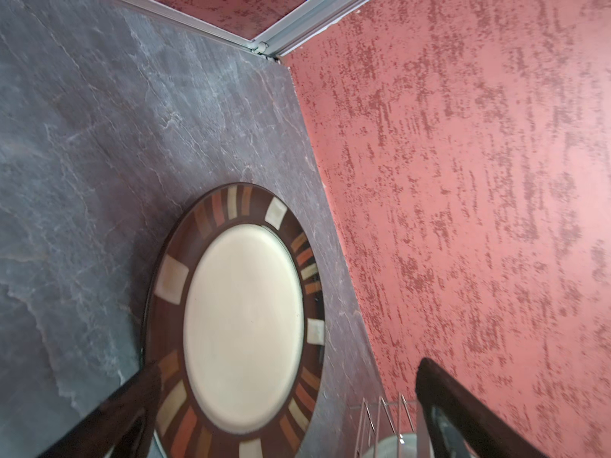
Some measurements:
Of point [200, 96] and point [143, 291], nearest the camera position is point [143, 291].
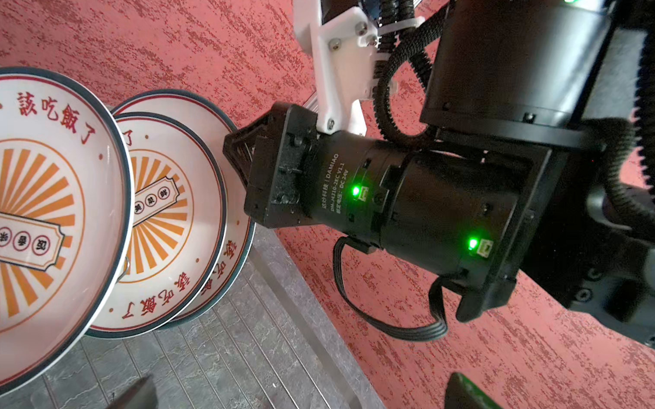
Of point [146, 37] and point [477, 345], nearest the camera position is point [146, 37].
